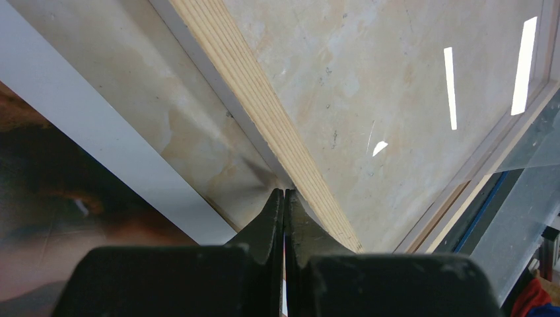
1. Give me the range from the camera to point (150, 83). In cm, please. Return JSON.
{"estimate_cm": 10.5}
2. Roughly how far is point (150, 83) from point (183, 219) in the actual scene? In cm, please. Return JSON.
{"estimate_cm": 5.8}
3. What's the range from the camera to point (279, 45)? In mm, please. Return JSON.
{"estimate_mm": 130}
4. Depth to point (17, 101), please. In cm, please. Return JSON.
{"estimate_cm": 8.2}
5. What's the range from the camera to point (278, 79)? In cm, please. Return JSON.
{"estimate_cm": 13.6}
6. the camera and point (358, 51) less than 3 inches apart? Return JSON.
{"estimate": false}
